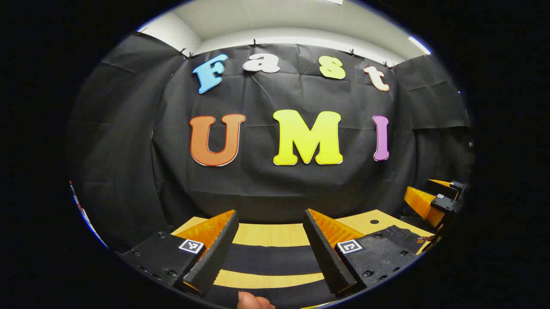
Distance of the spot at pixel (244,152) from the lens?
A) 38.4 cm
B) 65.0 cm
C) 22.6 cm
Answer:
B
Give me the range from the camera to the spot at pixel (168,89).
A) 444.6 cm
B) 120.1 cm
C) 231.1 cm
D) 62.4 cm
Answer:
D
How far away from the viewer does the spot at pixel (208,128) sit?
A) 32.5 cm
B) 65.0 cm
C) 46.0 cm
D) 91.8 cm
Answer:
B
